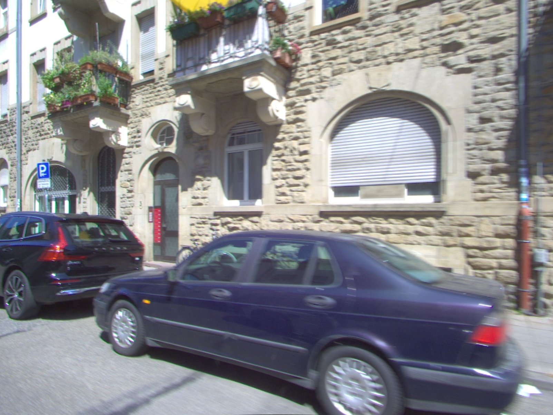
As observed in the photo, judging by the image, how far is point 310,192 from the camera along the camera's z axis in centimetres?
729

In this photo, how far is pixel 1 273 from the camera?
543cm

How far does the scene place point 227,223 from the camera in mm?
8415

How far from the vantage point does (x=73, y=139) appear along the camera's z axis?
1120 cm

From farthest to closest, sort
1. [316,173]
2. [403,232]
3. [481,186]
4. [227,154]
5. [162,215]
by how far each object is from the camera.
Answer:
1. [162,215]
2. [227,154]
3. [316,173]
4. [403,232]
5. [481,186]

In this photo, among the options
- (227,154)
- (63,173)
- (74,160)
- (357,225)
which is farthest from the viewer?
(63,173)

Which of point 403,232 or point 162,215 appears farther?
point 162,215

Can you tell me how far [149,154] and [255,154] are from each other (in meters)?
3.36

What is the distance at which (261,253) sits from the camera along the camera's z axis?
3.12 meters

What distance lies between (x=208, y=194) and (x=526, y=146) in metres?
6.66

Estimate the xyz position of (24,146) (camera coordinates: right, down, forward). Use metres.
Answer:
(-10.43, -2.41, 14.07)

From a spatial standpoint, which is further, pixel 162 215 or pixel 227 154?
pixel 162 215

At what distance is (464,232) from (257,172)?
4.90 meters

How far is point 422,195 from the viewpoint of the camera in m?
6.40

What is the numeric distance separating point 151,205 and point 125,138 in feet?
7.21

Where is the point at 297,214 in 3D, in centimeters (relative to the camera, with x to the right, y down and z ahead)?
(47, 16, 740)

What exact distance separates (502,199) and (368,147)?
247 centimetres

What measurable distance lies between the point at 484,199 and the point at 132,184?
919 cm

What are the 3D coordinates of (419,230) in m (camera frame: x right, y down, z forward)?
(2.57, 0.39, 6.09)

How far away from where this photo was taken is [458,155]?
5851 millimetres

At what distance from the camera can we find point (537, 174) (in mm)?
5313

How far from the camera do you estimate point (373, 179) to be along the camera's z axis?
6827 millimetres

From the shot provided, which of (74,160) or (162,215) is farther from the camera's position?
(74,160)
